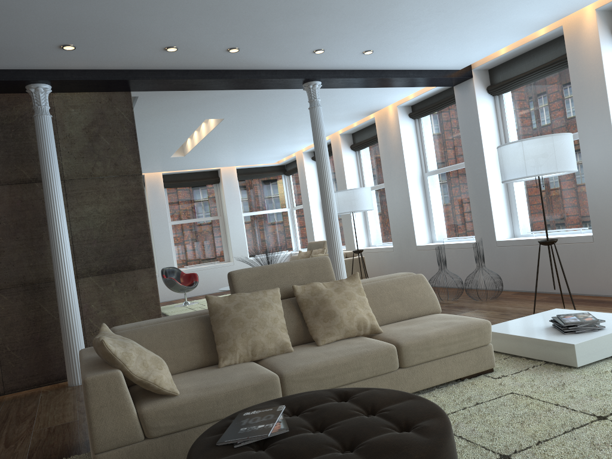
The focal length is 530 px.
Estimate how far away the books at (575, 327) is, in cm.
381.4
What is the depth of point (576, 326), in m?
3.81
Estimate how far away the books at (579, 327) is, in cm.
380.9
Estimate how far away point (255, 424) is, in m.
2.18
